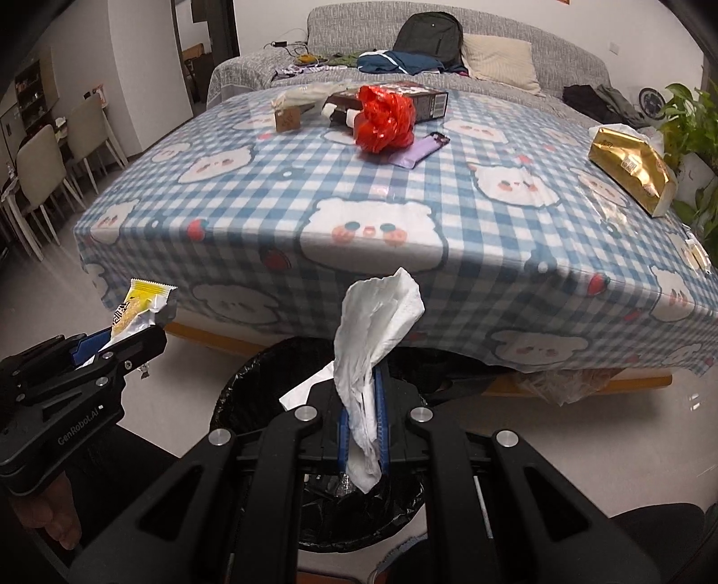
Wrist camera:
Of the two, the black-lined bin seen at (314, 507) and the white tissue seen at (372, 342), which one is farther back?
black-lined bin

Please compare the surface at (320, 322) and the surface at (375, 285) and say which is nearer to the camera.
surface at (375, 285)

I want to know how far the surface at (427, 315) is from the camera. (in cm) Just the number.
24

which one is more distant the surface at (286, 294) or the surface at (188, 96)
surface at (188, 96)

